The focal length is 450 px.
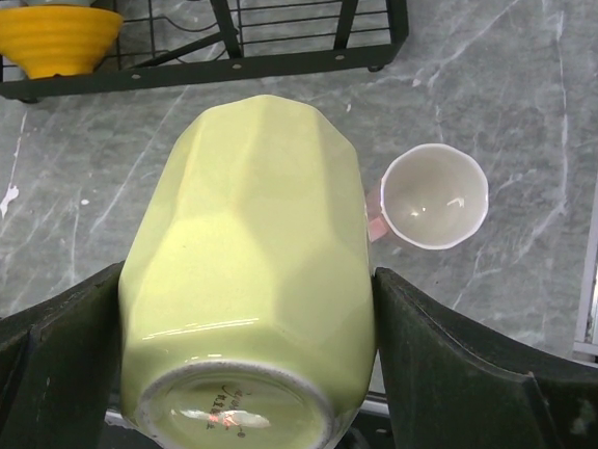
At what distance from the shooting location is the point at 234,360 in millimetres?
95

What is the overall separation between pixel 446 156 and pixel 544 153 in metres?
0.176

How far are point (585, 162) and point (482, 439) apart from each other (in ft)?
1.606

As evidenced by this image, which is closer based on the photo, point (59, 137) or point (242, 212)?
point (242, 212)

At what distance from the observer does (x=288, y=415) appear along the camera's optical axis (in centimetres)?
11.0

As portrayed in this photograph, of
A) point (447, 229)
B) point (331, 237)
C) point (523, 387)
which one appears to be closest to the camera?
point (523, 387)

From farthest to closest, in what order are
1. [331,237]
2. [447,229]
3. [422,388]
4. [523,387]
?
[447,229] → [331,237] → [422,388] → [523,387]

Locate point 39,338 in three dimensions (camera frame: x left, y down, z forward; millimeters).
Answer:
(51, 23, 86)

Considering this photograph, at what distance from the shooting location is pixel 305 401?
104 mm

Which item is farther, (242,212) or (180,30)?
(180,30)

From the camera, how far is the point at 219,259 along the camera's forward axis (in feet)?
0.353

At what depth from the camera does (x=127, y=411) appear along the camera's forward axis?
0.106 metres

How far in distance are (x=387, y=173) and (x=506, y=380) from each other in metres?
0.296

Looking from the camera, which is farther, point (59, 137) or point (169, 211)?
point (59, 137)

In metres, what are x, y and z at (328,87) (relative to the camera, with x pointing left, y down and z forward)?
(-0.030, -0.142, 0.471)

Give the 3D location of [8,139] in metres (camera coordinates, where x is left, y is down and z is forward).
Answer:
(0.310, -0.090, 0.456)

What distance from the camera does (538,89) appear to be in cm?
47.9

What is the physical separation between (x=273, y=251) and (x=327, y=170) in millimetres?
45

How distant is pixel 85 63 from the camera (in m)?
0.407

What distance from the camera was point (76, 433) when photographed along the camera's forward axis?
0.337ft

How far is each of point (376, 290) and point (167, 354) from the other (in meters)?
0.067

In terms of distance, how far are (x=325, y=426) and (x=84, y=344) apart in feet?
0.203

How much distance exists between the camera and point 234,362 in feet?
0.310
